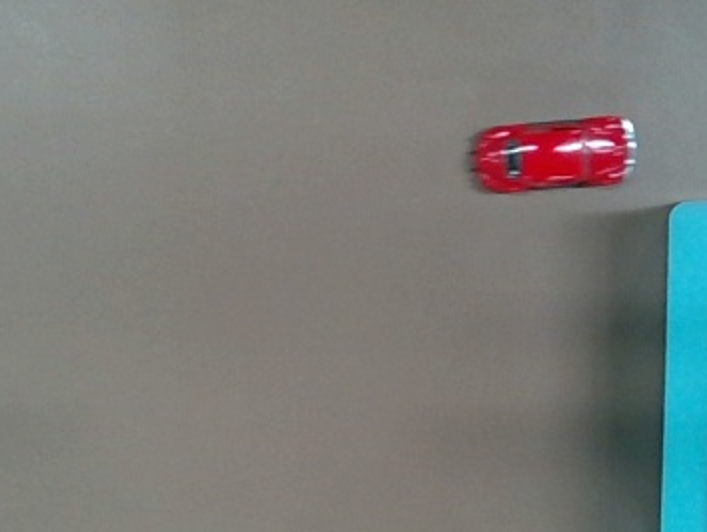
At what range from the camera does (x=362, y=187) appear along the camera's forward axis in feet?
1.82

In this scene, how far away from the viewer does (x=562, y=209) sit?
0.56 meters

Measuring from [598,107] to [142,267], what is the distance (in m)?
0.34

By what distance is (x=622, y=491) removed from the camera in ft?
1.97

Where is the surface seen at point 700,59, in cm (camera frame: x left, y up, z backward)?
(-24.3, 14.5, -54.6)

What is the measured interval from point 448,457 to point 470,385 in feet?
0.20

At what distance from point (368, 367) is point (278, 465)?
0.342 ft

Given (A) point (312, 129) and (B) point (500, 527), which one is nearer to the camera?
(A) point (312, 129)

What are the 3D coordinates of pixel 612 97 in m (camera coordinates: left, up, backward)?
(-0.182, 0.118, -0.550)

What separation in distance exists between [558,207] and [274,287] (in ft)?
0.70

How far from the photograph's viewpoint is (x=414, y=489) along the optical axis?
59.5 centimetres

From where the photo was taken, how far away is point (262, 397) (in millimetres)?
578

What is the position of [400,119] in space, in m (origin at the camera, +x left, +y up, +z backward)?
(-0.033, 0.102, -0.548)

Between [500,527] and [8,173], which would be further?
[500,527]

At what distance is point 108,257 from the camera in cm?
55.7

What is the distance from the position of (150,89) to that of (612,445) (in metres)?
0.43

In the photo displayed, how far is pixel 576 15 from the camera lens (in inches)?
21.24

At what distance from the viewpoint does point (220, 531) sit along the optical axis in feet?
1.95

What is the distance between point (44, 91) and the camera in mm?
538

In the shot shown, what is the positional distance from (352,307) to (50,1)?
0.29 metres

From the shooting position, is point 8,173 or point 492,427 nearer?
point 8,173
